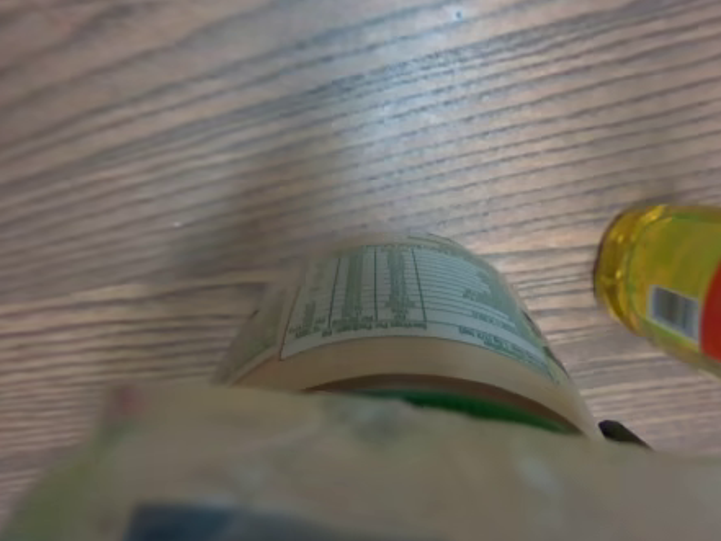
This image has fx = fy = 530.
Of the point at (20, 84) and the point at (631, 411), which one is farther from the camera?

The point at (631, 411), it's more distant.

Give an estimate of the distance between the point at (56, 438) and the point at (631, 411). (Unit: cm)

Looks like 28.9 centimeters.

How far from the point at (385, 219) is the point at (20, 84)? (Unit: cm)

16.5 centimeters or so.

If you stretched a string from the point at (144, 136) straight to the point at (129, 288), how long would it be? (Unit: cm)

My estimate is 6.9 centimeters.

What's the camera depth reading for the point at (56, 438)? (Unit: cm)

26.0 centimeters.

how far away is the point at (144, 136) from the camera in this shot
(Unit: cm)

23.4 centimeters.

